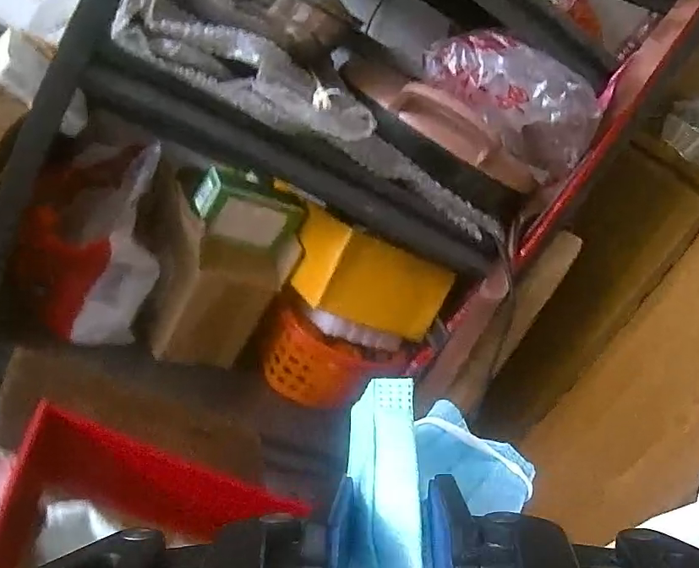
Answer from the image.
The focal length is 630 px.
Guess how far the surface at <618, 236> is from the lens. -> 37.6 inches.
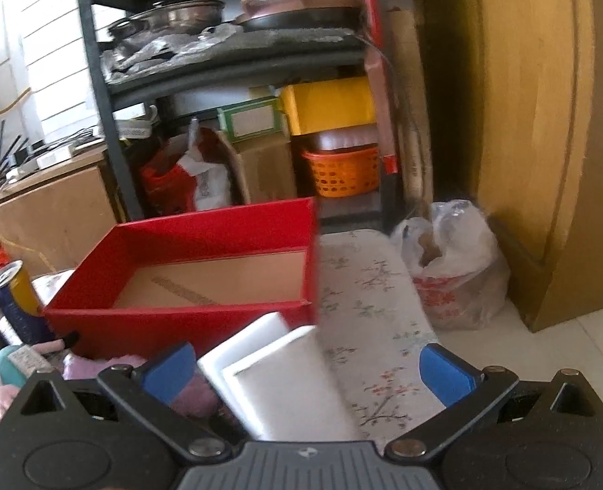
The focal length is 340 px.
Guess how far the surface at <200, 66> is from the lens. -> 22.5 inches.
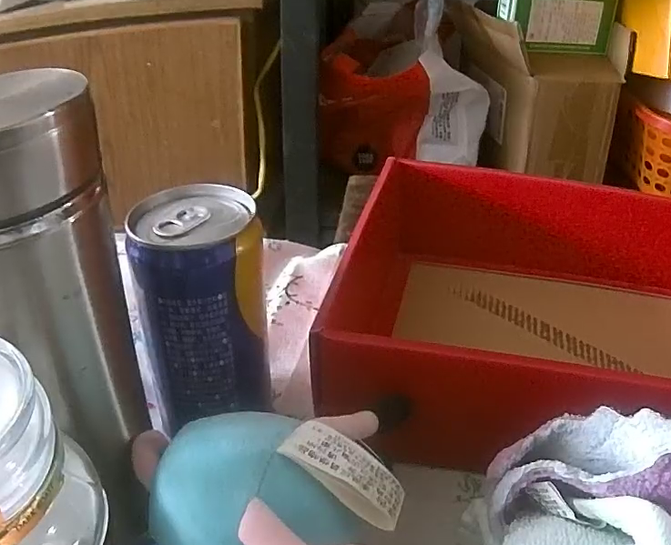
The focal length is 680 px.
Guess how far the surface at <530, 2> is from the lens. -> 28.1 inches.
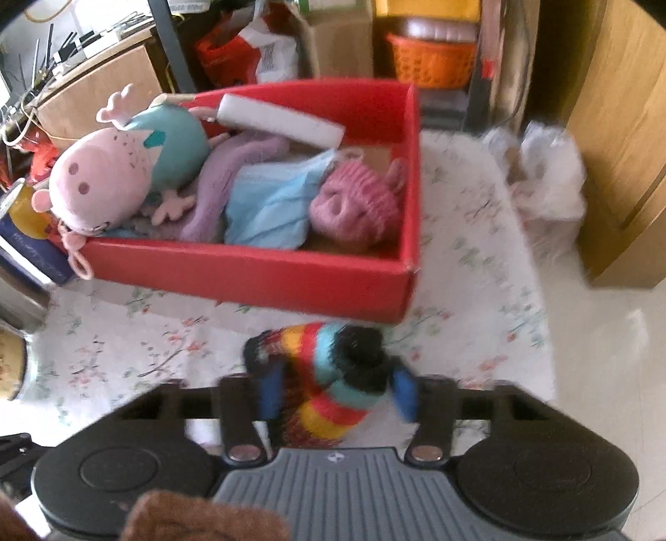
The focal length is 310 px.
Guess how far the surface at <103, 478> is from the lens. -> 1.5 inches.
